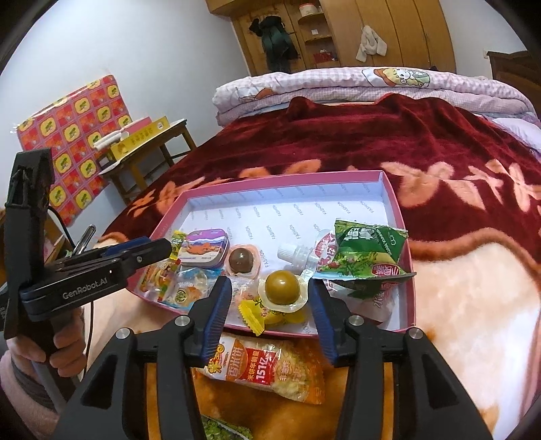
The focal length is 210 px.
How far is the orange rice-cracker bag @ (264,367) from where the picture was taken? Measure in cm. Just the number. 12
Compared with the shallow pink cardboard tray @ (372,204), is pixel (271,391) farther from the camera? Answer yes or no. No
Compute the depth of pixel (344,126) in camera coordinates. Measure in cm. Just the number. 46
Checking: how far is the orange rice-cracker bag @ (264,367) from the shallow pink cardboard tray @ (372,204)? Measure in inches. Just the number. 8
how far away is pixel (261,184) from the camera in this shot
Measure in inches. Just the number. 10
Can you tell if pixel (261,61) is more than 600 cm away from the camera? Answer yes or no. No
